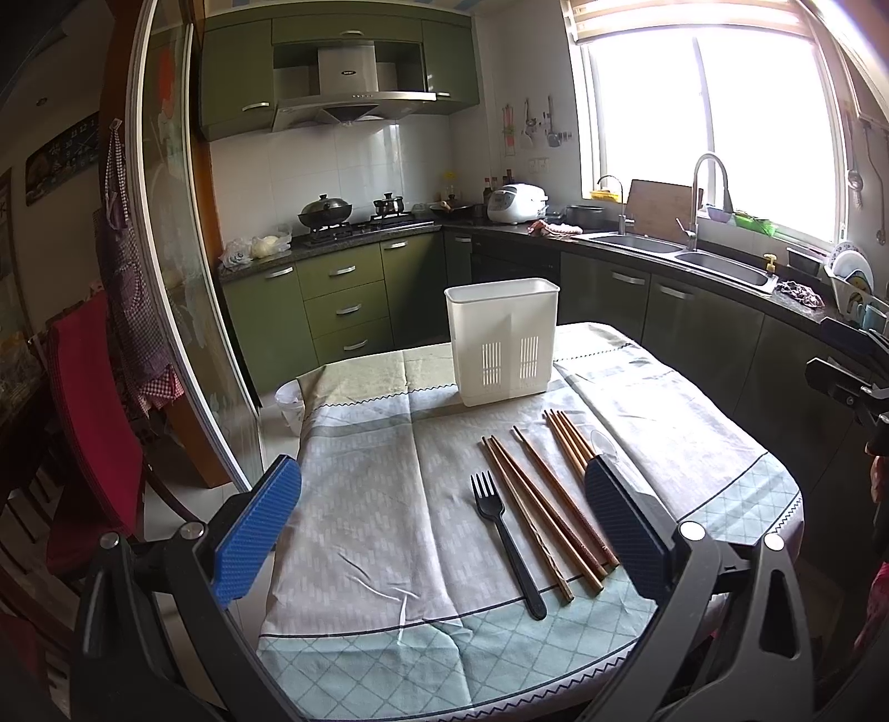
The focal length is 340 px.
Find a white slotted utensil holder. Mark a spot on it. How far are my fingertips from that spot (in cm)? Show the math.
Where the fingertips would meet: pixel (441, 453), depth ≈ 13.1 cm
White slotted utensil holder: pixel (503, 342), depth ≈ 43.6 cm
Forward = object depth - fingertip depth = 43.6 - 13.1 = 30.5 cm
Right of the fingertips ≈ 7.9 cm
Down from the fingertips ≈ -6.3 cm
Straight-line distance = √(forward² + right² + down²) = √(30.5² + 7.9² + (-6.3)²) = 32.1 cm
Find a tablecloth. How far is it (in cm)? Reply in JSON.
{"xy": [355, 500], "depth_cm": 34.8}
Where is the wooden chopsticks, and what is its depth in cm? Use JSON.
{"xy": [548, 513], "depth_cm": 30.9}
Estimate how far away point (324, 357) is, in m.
1.874
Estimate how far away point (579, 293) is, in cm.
121.6
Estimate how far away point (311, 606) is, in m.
0.231
